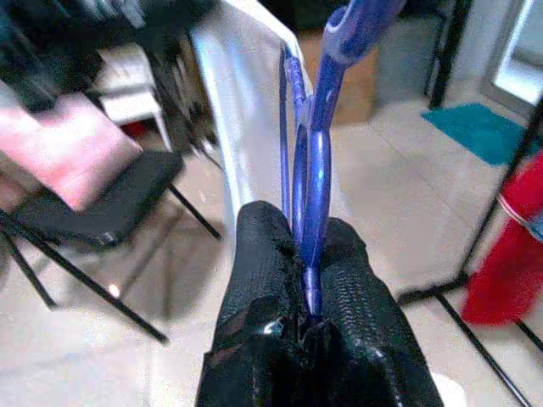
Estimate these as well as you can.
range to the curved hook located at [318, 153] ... 0.071 metres.
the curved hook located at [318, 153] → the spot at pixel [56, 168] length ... 0.921 metres.
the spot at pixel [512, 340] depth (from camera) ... 0.885 metres.
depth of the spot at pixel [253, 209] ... 0.090 metres.
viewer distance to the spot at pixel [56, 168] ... 0.824 metres.
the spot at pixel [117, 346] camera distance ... 0.951 metres.
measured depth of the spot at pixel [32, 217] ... 0.865 metres.
